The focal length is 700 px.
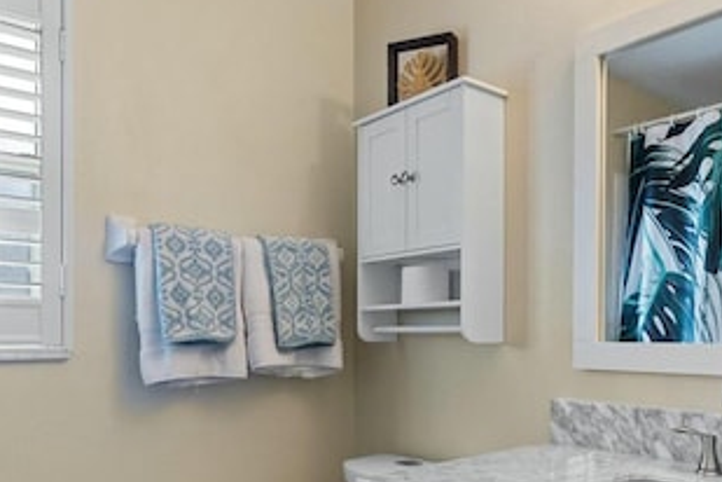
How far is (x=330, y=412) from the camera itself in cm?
227

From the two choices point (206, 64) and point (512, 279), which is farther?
point (206, 64)

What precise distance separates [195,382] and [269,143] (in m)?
0.75

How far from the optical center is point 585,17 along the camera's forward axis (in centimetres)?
166

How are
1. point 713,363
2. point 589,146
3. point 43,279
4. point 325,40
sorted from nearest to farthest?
point 713,363 → point 589,146 → point 43,279 → point 325,40

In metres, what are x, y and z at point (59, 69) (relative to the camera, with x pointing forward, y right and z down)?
(1.95, -0.72, -0.41)

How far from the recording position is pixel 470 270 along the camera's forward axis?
5.66 ft

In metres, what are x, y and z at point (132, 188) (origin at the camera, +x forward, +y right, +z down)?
(2.00, -0.58, -0.13)

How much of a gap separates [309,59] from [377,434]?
1.21m

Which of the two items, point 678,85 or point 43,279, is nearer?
point 678,85

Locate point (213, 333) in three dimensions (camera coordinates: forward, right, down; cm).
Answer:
(189, -37, 25)

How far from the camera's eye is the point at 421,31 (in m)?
2.17

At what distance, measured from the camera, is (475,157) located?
177 centimetres

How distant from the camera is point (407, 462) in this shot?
201 cm

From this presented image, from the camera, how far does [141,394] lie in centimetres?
196

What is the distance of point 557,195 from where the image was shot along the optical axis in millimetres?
1677

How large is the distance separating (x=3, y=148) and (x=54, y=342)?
1.56ft

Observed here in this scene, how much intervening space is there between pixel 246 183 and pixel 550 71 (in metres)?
0.95

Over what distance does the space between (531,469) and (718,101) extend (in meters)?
0.84

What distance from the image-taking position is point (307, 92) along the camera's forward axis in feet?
7.67

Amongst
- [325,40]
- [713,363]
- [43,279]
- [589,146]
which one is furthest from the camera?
[325,40]

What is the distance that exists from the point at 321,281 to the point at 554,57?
92cm

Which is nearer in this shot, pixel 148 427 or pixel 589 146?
pixel 589 146
